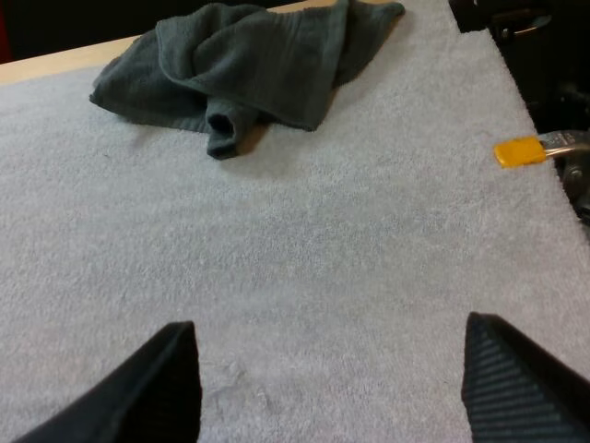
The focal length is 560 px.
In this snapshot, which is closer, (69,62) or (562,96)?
(562,96)

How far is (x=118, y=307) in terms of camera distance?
1.402 feet

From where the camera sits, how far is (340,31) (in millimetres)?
557

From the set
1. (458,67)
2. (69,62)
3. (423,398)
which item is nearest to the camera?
(423,398)

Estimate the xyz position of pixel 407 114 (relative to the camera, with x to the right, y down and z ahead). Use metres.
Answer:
(0.098, -0.106, 0.518)

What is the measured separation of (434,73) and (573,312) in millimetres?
286

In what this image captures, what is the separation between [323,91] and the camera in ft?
1.776

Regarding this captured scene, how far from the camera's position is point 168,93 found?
565 mm

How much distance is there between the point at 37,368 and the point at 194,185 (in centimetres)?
19.6

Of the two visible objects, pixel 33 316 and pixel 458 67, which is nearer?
pixel 33 316

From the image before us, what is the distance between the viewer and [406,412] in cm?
33.3

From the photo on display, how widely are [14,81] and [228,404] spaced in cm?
55.4

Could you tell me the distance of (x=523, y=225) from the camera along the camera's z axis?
0.410 metres

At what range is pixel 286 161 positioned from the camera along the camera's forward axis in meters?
0.508

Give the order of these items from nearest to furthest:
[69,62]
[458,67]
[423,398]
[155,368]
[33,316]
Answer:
[155,368] → [423,398] → [33,316] → [458,67] → [69,62]

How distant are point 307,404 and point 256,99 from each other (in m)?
0.298

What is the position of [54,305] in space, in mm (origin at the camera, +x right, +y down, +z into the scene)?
(-193, 58, 442)

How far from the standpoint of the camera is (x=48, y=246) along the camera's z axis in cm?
49.0

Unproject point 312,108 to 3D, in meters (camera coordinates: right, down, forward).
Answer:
(0.011, -0.116, 0.536)

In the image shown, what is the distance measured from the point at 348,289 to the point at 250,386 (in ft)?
0.315

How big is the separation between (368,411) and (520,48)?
412 millimetres

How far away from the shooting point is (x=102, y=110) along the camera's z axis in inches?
24.40

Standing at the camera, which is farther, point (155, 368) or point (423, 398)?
point (423, 398)
